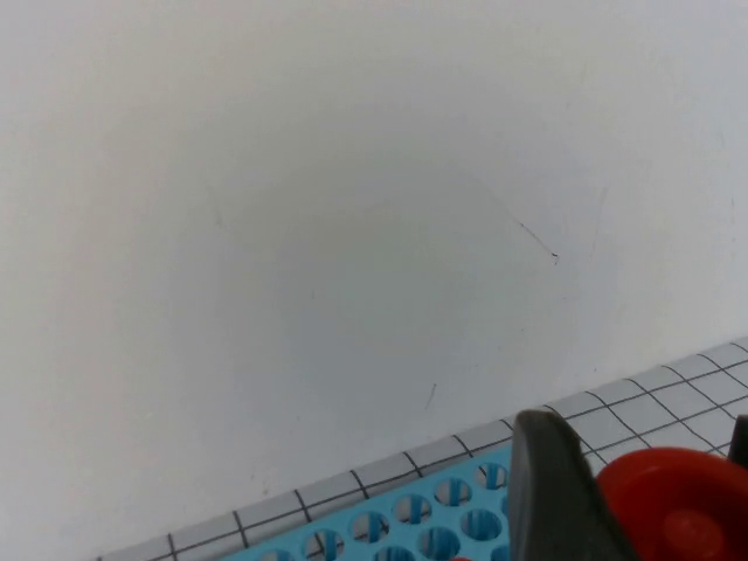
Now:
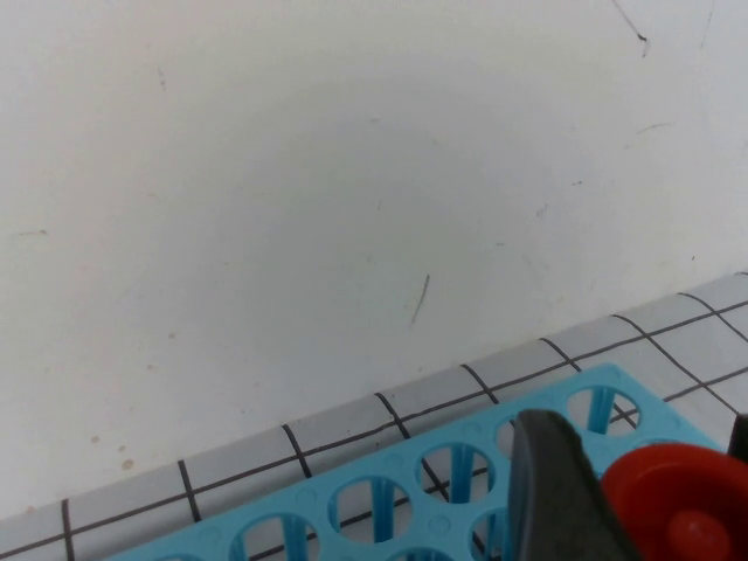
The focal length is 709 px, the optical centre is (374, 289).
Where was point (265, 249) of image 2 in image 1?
[347, 371]
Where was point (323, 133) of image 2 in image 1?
[382, 310]
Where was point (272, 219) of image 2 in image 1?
[352, 355]
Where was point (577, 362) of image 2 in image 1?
hidden
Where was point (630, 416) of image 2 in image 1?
hidden
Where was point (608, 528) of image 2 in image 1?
on the gripper
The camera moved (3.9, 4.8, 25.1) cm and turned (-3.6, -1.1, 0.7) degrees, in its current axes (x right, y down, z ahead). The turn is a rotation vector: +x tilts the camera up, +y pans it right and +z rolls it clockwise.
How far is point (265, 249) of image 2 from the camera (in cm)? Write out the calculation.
In image 1: (347, 371)
Lens distortion: small
Without the rotation = (347, 371) rotated by (3.6, 1.1, -0.7) degrees = (361, 326)
Parallax in x = 361 - 265 = 96 px
Pixels from centre = 361 - 374 = -13 px
Depth = (focal length * move right - pixels from centre * move ahead) / parallax = (709 * 3.9 - (-13) * 25.1) / 96 = (2765.1 - (-326.3)) / 96 = 3091.4 / 96 = 32.2 cm
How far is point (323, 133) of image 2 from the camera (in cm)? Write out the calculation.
In image 1: (382, 310)
Lens distortion: small
Without the rotation = (382, 310) rotated by (3.6, 1.1, -0.7) degrees = (396, 265)
Parallax in y = 265 - 133 = 132 px
Pixels from centre = 265 - 289 = -24 px
Depth = (focal length * move down - pixels from centre * move ahead) / parallax = (709 * 4.8 - (-24) * 25.1) / 132 = (3403.2 - (-602.4)) / 132 = 4005.6 / 132 = 30.3 cm
